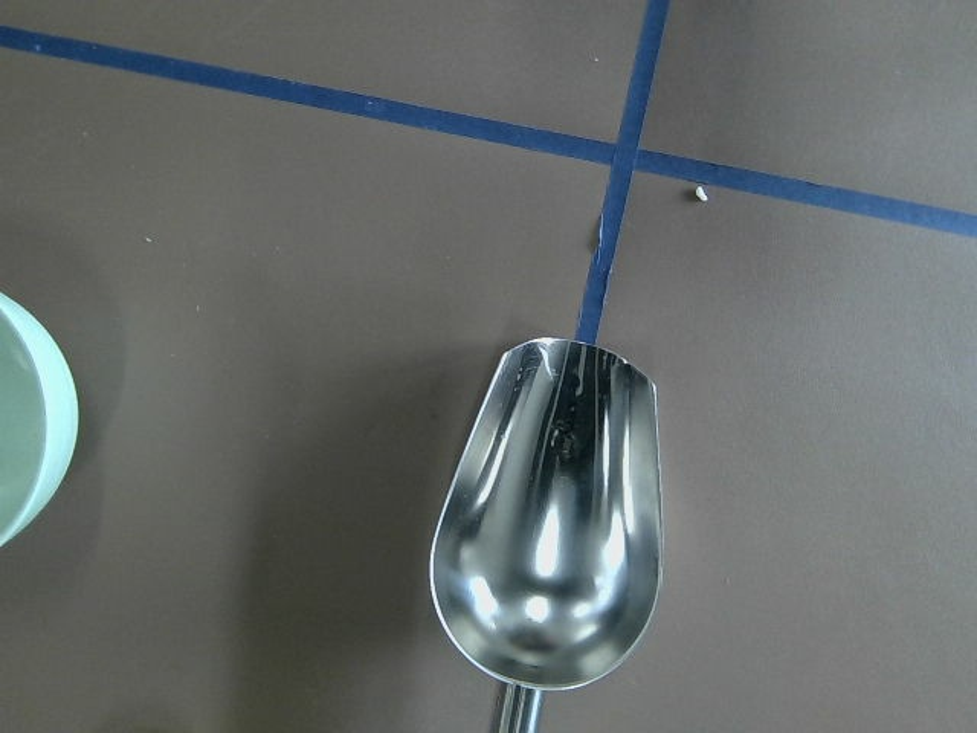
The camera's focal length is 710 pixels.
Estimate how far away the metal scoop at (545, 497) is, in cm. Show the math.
Physical size ≈ 15.1 cm
Opposite edges: (545, 339), (545, 689)
Size in the image = 689 - 339 = 350 px
Depth = focal length × physical size / size in the image = 710 × 15.1 / 350 = 30.6 cm
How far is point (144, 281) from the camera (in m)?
0.339
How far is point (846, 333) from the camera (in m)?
0.328
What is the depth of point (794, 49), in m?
0.326
